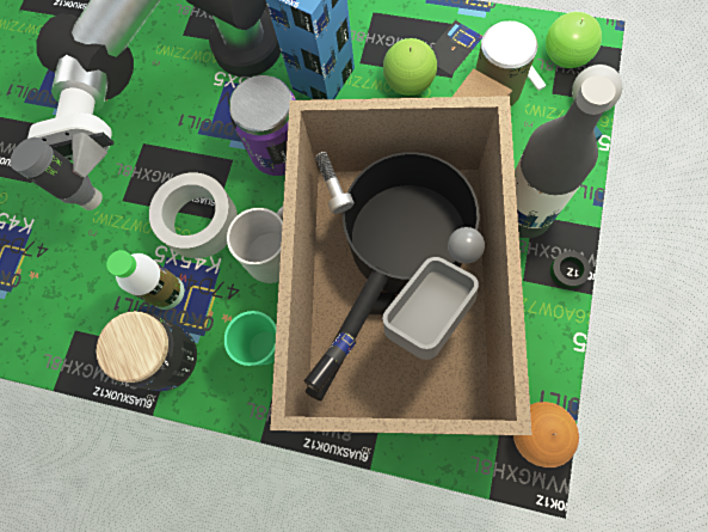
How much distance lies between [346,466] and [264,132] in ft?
3.627

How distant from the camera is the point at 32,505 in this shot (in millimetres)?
1589

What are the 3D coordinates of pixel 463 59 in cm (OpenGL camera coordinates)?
(17.0, 31.9, -88.0)

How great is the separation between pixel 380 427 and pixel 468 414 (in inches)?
7.89

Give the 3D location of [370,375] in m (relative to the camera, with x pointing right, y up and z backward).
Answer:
(0.022, -0.145, -0.752)

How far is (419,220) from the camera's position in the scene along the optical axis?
0.804 meters

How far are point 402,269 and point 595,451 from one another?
1062 millimetres

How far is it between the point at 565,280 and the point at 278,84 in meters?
0.455

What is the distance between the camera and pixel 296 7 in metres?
0.684

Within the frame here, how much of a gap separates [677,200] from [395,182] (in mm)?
1285

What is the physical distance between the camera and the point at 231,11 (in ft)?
2.469

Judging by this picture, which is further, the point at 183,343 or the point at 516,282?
the point at 183,343

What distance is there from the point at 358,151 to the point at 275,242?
174mm

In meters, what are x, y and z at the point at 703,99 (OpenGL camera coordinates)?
(1.104, 0.524, -1.795)

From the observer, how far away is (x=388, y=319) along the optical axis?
64.1cm

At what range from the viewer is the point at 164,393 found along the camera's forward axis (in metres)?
0.767

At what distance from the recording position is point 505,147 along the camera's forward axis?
64.9 centimetres

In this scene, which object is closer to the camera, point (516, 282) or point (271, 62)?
point (516, 282)

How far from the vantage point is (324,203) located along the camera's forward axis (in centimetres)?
82.5

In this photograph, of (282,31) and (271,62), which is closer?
(282,31)

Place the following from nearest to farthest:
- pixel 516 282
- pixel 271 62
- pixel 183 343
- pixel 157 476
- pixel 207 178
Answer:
pixel 516 282 → pixel 183 343 → pixel 207 178 → pixel 271 62 → pixel 157 476

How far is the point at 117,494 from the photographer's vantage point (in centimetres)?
158.2

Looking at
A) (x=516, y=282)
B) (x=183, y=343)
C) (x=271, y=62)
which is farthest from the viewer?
(x=271, y=62)
